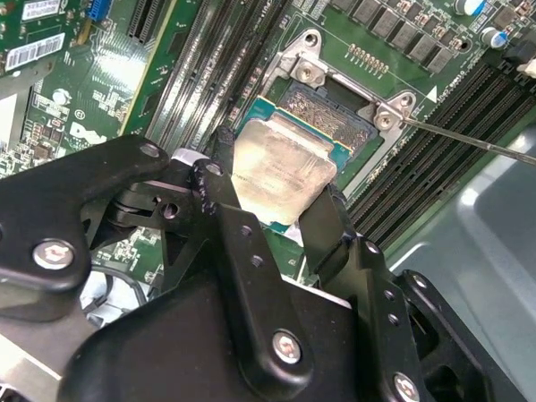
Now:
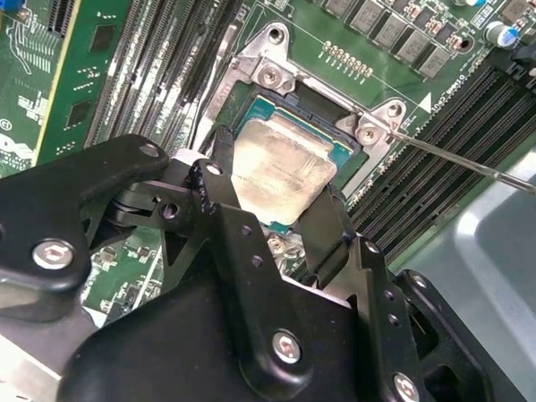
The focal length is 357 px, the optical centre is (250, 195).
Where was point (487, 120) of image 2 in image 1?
[483, 108]
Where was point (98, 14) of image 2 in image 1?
[177, 24]
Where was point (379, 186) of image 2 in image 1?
[393, 165]
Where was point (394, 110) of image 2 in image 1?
[405, 100]
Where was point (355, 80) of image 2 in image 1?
[374, 75]
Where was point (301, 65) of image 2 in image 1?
[330, 64]
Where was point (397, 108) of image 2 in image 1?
[408, 99]
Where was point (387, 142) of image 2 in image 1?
[400, 128]
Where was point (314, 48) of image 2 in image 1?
[341, 50]
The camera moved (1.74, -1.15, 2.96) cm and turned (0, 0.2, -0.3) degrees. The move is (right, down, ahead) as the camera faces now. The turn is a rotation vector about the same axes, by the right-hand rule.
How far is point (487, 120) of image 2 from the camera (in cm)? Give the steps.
Same point in image 1: (483, 108)
Lens distortion: small
Without the rotation = (483, 108) rotated by (0, -0.2, 0.3) degrees = (482, 109)
Disparity in y = 109 - 120 = -11 px
Pixels from centre = 109 - 195 = -86 px
Depth = (focal length · move down - pixels from centre · move ahead) / disparity = (357 · (-1.15) - (-86) · 2.96) / (-11) = (-410.55 - (-254.56)) / (-11) = -155.99 / (-11) = 14.2 cm
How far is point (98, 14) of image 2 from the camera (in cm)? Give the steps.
Same point in image 1: (177, 24)
Lens distortion: small
Without the rotation = (177, 24) rotated by (0, -0.2, 0.3) degrees = (177, 23)
Disparity in x = 177 - 98 = 79 px
Pixels from centre = 177 - 250 = -73 px
Depth = (focal length · move right - pixels from centre · move ahead) / disparity = (357 · 1.74 - (-73) · 2.96) / 79 = (621.18 - (-216.08)) / 79 = 837.26 / 79 = 10.6 cm
